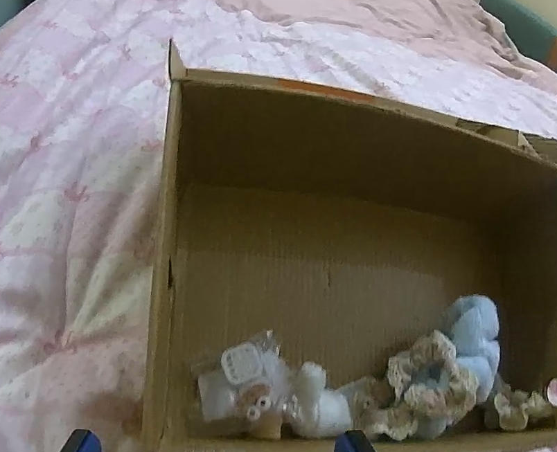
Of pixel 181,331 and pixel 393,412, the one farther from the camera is pixel 181,331.
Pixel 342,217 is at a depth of 32.0 centimeters.
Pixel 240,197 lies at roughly 30.8 centimeters from the camera.
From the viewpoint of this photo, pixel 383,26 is 102.4 centimeters away.
